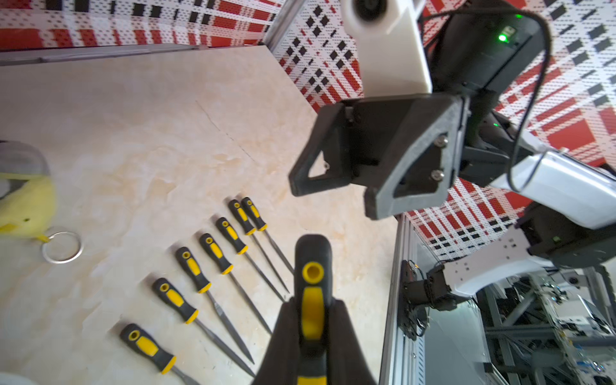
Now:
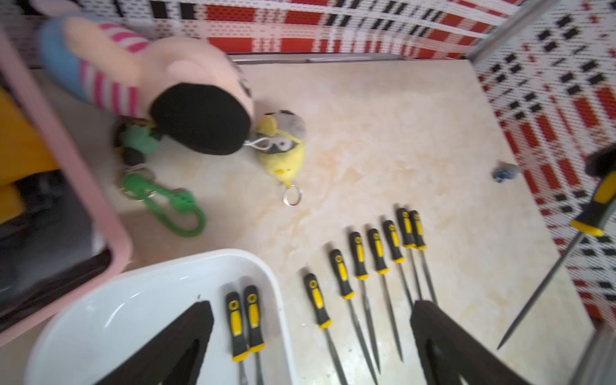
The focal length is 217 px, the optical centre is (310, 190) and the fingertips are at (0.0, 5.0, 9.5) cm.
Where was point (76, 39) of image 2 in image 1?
out of view
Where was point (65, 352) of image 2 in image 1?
out of view
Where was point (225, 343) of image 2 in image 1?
out of view
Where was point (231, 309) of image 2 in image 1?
out of view
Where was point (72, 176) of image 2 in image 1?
out of view
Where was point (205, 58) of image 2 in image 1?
out of view
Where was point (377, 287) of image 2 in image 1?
[227, 287]
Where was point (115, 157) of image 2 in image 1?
out of view
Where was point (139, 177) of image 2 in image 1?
out of view
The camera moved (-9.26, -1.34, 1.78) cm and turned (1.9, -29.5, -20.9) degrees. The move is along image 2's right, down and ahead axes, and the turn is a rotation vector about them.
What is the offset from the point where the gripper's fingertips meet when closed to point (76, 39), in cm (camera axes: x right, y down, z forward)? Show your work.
Same point in image 1: out of view, so can't triangulate
Depth by eye ≈ 15.2 cm
Right of the camera ≈ -16.5 cm
Down from the camera ≈ -10.0 cm
Offset = (right, down, depth) - fingertips = (-16.5, -10.0, 15.2) - (0.0, 5.0, 9.5) = (-16.5, -15.0, 5.7) cm
Would the fingertips close on that exact spot? no
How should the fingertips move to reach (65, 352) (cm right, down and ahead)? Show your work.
Same point in image 1: out of view, so can't triangulate
Depth by eye ≈ 14.8 cm
Right of the camera ≈ -16.9 cm
Down from the camera ≈ 10.4 cm
Offset = (right, down, depth) - fingertips = (-16.9, 10.4, 14.8) - (0.0, 5.0, 9.5) = (-16.9, 5.4, 5.3) cm
Would the fingertips close on that exact spot? no
